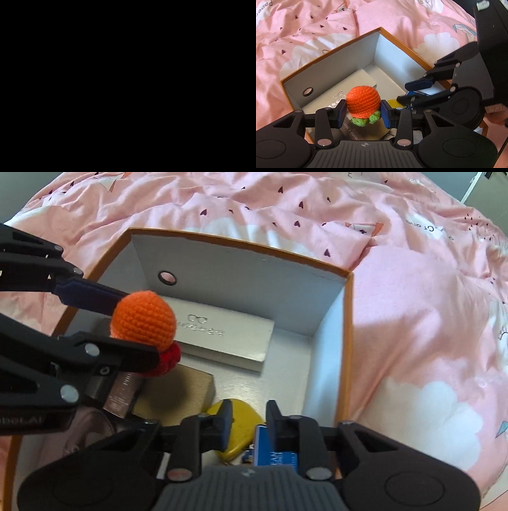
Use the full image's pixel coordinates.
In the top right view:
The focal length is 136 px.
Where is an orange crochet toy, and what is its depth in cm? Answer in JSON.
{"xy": [363, 101], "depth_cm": 14.2}
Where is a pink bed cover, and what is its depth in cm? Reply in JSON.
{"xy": [291, 9], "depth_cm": 38.3}
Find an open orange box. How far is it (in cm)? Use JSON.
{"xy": [332, 52], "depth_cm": 21.6}
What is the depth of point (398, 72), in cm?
30.0
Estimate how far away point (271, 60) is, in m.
0.262
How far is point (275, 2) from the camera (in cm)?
38.8
